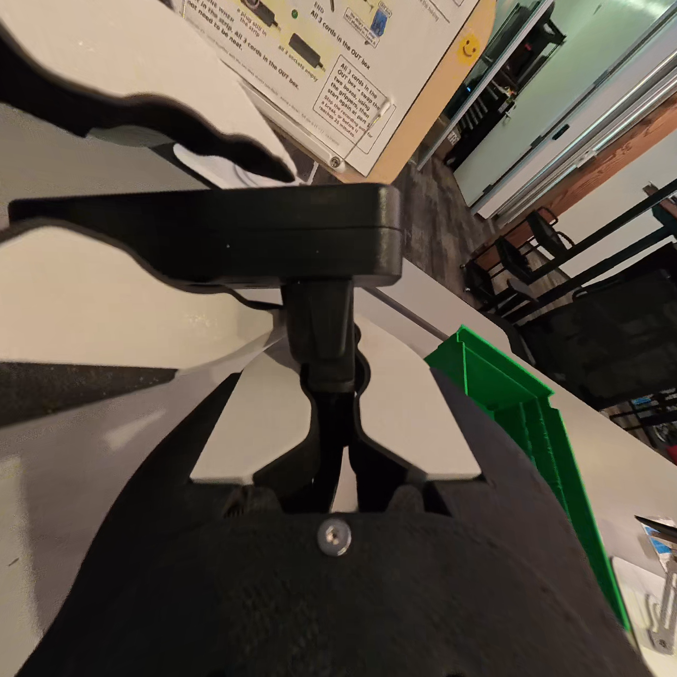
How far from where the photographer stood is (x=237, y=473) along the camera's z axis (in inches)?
2.54

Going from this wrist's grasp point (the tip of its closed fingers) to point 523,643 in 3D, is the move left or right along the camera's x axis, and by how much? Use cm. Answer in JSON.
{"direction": "right", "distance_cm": 2.6}

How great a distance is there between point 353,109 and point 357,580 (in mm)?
431

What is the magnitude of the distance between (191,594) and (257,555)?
10 mm

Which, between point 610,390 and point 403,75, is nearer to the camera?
point 403,75

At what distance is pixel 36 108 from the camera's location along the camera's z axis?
6.1 cm

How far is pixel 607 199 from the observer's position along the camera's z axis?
383.1 cm

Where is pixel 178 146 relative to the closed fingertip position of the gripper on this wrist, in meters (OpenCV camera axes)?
(-0.235, -0.275, 0.272)

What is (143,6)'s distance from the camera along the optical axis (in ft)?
0.216

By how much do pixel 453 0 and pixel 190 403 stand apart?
1.595 feet

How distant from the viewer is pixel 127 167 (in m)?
0.358

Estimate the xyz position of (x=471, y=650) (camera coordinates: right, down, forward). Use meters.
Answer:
(0.018, 0.042, 0.039)

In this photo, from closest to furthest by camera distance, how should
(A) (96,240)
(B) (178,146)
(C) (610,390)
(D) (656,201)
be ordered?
(A) (96,240), (B) (178,146), (C) (610,390), (D) (656,201)

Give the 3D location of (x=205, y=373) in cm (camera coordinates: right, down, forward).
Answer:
(-13.4, 3.6, 28.7)

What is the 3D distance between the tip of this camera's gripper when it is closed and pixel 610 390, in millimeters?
1509

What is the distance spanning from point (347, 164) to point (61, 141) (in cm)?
33.3

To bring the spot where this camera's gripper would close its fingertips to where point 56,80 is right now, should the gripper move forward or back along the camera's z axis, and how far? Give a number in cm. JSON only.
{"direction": "back", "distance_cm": 9.0}

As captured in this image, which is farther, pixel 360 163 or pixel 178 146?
pixel 178 146

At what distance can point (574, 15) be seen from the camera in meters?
3.333

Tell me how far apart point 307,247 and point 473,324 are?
664 millimetres

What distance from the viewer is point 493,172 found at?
3.647 metres

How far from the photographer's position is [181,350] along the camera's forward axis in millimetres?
75

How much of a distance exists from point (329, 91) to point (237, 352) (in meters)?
0.379

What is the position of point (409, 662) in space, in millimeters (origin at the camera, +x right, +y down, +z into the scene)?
(9, 43, 38)

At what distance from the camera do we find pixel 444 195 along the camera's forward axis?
354.5 centimetres

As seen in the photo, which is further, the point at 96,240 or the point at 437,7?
the point at 437,7

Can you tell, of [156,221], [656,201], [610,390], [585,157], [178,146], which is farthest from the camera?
[585,157]
